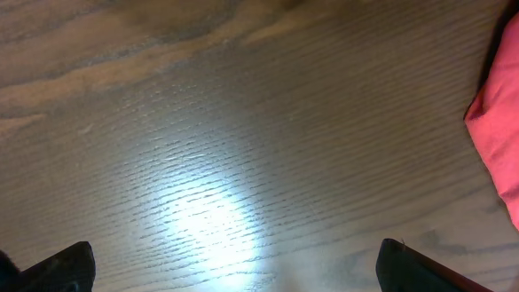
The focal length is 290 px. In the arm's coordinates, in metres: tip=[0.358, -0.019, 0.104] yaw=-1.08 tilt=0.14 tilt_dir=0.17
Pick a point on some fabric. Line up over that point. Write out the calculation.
Fabric: at (493, 114)
Spot straight below the gripper: (227, 159)
Error right in the picture ≈ 0.180 m
Error up in the picture ≈ 0.033 m
Picture right, in the arm's axes = (cos(yaw), sin(yaw)) = (cos(-1.08), sin(-1.08)) = (0.471, -0.882)
Picture up, in the arm's axes = (-sin(yaw), cos(yaw)) = (0.882, 0.471)
Move = error right × picture right + error up × picture up = 0.180 × (0.471, -0.882) + 0.033 × (0.882, 0.471) = (0.114, -0.143) m
Goal = tip + move = (0.358, -0.019) + (0.114, -0.143) = (0.472, -0.162) m
Length of the move = √(0.114² + (-0.143)²) = 0.183 m
Lined up before the move (within 0.02 m)? 0.183 ≥ 0.02, so no
